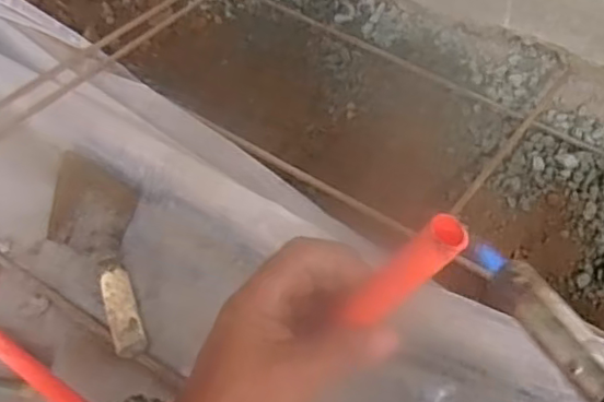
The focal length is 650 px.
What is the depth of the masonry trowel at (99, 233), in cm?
82.5
